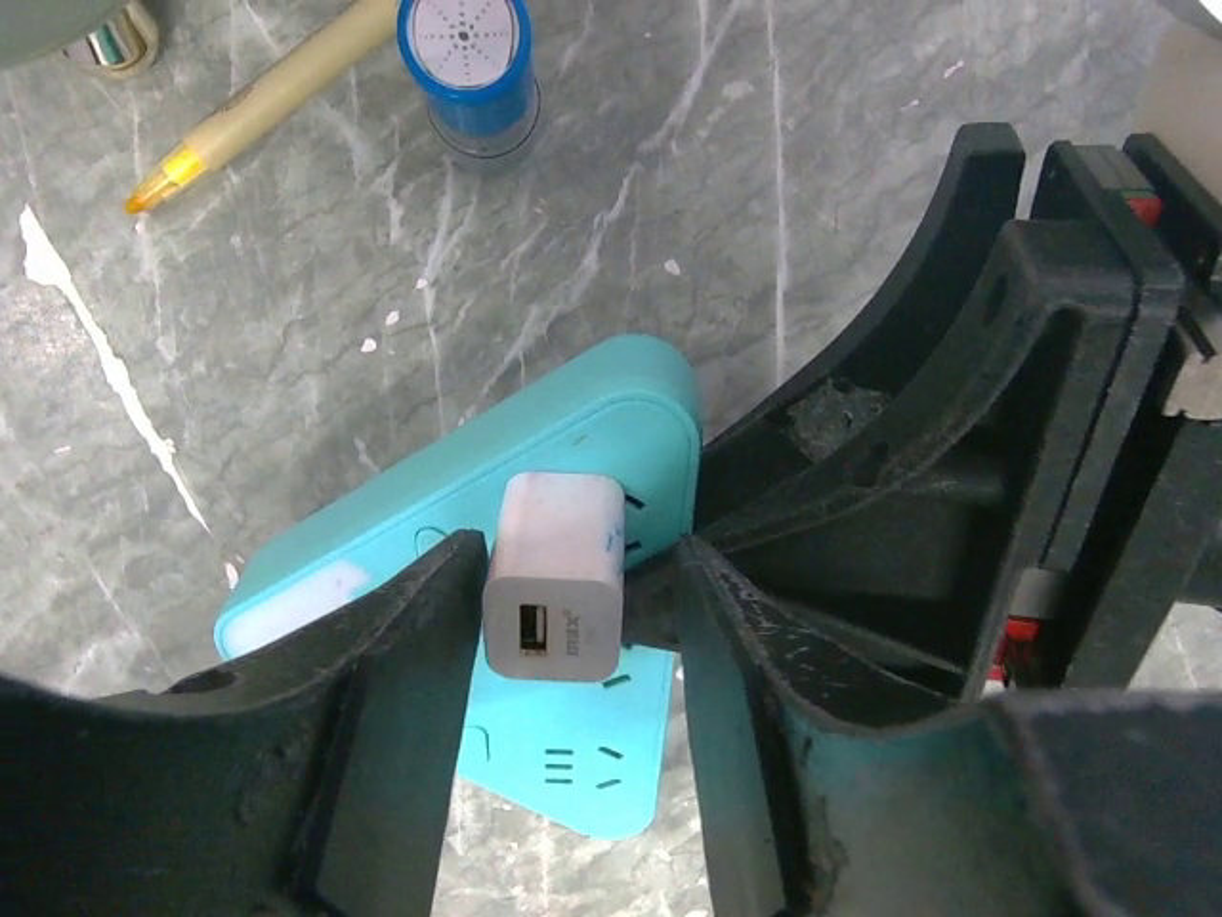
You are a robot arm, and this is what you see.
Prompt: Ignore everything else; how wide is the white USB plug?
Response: That'd be about 2.4 cm.

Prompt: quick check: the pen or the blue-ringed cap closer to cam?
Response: That's the blue-ringed cap.

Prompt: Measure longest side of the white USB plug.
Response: About 4.1 cm.

